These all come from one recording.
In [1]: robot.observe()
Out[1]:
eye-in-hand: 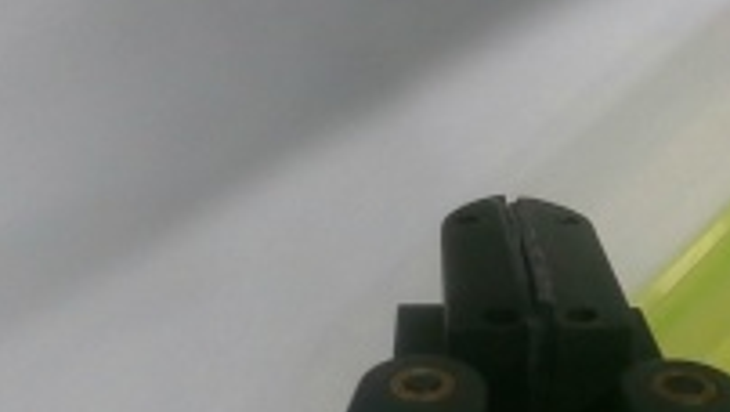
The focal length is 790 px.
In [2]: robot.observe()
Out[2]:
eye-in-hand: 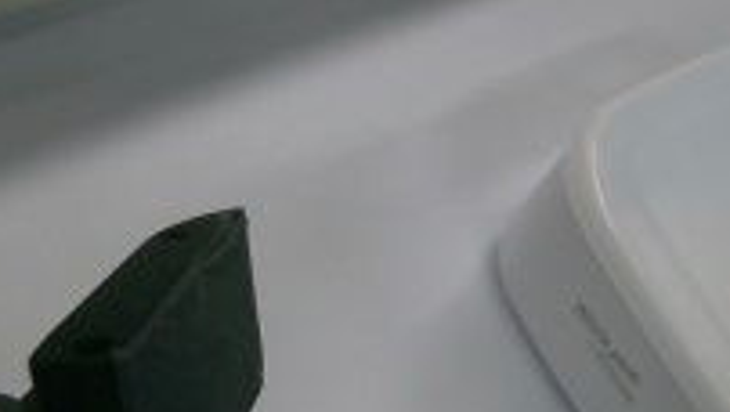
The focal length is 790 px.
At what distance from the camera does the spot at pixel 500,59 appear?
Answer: 27.6 centimetres
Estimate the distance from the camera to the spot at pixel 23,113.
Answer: 21.9 centimetres
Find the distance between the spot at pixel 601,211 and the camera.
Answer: 17.5 centimetres
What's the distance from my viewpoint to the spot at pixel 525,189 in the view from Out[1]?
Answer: 17.9 centimetres
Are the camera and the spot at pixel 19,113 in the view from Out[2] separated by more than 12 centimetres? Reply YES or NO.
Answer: YES
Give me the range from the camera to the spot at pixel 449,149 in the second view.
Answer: 25.2 centimetres
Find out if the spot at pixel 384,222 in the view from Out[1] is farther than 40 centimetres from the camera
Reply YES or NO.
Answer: NO
